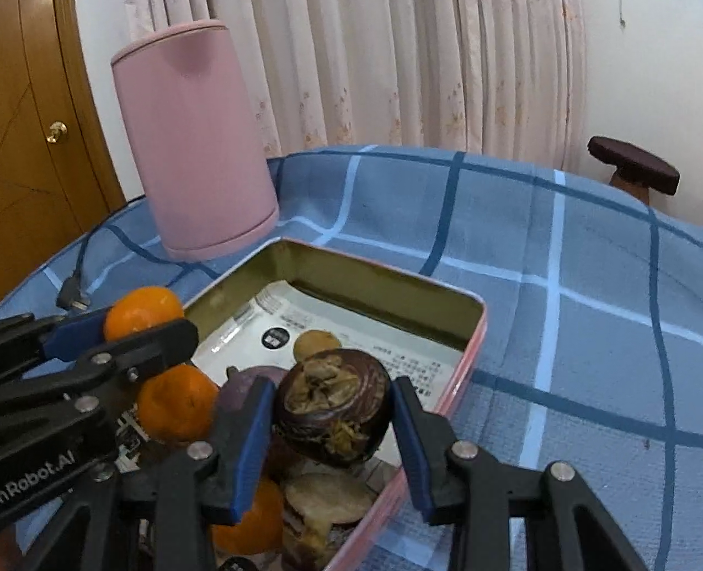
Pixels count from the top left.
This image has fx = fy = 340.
The blue checked bench @ (586, 337) lies at roughly nineteen centimetres from the camera.
The camera sees point (75, 145) at a depth of sixty-five centimetres.
The z-distance from the camera to point (360, 78) is ninety-eight centimetres.
Point (307, 382) is at a depth of eleven centimetres.
The distance from the camera to point (224, 287) is twenty centimetres.
